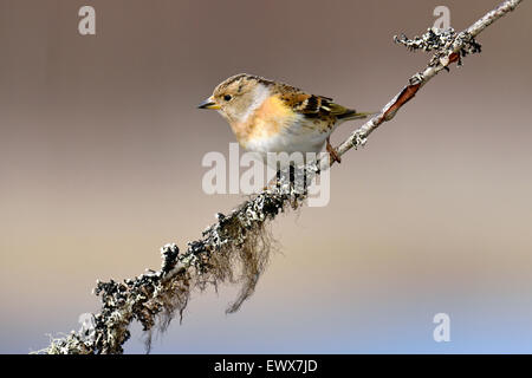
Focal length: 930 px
The brambling has a depth from the camera of 72.1 cm.
The spot at column 254, row 217 has a depth from the camera of 62.2 cm.
The spot at column 311, row 105 has a depth from the camera of 72.9 cm.
The spot at column 246, row 136 has a depth from the camera of 72.4 cm.
The spot at column 291, row 196 has a depth from the camera of 62.5 cm.
